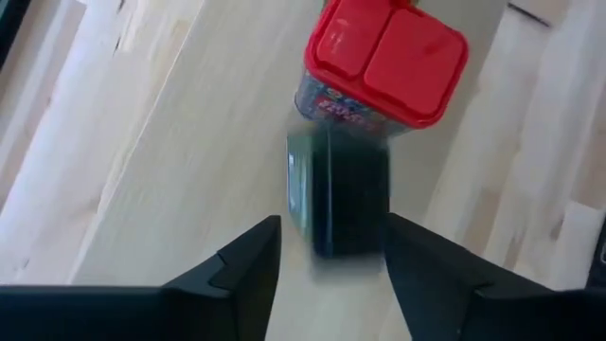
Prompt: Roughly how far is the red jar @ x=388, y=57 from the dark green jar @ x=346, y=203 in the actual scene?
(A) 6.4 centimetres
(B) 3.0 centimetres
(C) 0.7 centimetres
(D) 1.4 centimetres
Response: (A)

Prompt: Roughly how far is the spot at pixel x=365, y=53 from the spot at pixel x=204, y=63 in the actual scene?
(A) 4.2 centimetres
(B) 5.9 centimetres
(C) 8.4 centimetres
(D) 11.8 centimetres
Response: (D)

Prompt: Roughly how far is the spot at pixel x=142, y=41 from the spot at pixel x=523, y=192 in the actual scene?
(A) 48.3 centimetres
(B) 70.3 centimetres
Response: (A)

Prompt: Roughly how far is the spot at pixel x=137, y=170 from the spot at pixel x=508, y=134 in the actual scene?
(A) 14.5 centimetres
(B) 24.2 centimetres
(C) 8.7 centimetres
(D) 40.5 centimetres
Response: (D)

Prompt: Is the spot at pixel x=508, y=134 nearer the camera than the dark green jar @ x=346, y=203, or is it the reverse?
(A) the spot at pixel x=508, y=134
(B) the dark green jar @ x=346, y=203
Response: (B)

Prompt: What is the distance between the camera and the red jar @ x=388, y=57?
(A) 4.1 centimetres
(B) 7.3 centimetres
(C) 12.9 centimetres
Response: (C)

